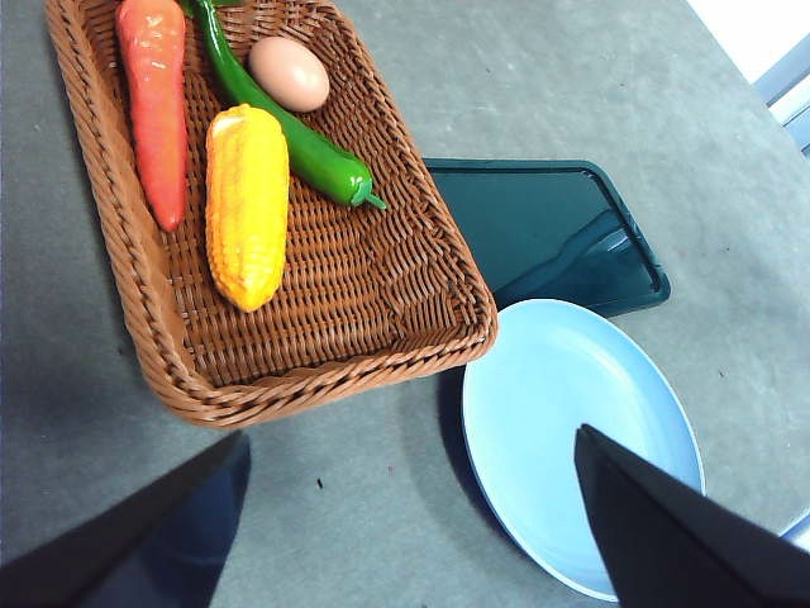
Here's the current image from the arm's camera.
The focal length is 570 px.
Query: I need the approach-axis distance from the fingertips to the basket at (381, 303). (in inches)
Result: 9.8 in
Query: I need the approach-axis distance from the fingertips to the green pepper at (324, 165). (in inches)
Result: 10.8 in
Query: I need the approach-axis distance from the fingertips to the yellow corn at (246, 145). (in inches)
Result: 9.2 in
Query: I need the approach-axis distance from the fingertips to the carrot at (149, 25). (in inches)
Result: 10.1 in
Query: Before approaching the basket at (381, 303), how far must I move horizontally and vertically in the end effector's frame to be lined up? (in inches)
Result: left: 0.9 in, down: 2.4 in
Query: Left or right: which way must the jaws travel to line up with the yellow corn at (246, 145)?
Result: left
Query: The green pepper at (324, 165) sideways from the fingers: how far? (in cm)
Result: left: 5.9 cm
